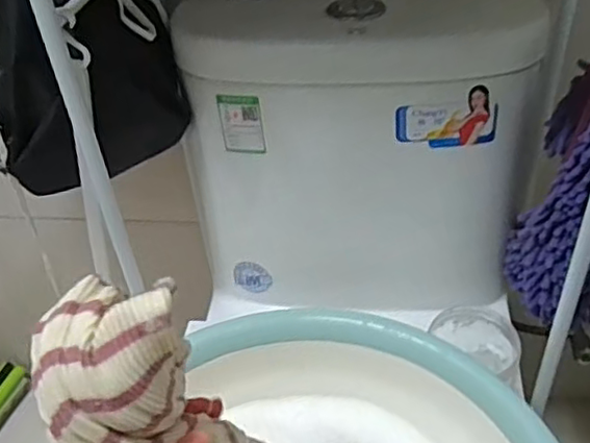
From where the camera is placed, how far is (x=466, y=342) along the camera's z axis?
0.656 metres

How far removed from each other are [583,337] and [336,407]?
1.934 ft

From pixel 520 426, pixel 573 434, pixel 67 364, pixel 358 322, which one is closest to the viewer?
pixel 67 364

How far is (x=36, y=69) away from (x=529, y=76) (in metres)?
0.467

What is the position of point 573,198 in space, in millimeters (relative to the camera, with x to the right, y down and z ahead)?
(264, -22, 621)

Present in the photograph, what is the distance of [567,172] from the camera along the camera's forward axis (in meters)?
0.623

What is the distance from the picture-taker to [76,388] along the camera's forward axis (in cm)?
29.2

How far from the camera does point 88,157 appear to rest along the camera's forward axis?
0.622m

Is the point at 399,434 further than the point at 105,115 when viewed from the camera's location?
No

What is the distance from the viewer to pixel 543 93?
0.770 m

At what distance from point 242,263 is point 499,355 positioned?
32.5 cm

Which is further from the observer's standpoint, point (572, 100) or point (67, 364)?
point (572, 100)

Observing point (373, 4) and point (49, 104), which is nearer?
point (49, 104)

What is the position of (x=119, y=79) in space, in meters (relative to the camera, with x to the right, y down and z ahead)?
(-0.172, -0.138, 0.650)

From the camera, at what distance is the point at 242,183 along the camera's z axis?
32.01 inches

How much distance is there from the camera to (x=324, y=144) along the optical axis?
77.9 cm

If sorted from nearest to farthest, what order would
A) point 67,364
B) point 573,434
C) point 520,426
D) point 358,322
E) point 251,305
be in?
point 67,364, point 520,426, point 358,322, point 251,305, point 573,434

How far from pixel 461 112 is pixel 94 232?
15.37 inches

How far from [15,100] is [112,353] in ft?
1.268

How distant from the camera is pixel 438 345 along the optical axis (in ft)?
1.731

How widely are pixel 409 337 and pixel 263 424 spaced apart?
158 millimetres

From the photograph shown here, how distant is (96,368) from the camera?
0.946ft

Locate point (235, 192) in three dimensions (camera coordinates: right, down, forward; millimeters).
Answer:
(-73, -36, 817)
